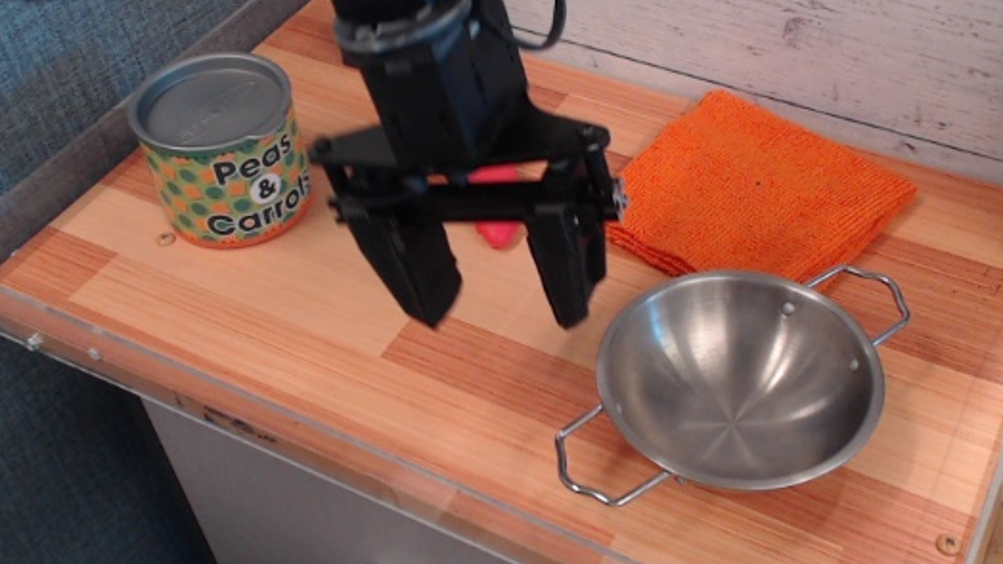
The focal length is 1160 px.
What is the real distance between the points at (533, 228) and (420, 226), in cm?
5.9
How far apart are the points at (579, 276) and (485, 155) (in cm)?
4.7
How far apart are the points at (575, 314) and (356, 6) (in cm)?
11.6
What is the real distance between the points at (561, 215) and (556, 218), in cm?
0.2
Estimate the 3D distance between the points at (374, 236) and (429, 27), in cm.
8.4
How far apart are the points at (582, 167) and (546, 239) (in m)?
0.025
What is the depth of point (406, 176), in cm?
38.2
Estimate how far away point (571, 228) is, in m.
0.346
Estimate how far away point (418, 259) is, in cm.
38.8
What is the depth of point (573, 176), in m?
0.346
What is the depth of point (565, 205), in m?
0.341
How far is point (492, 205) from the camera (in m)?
0.361
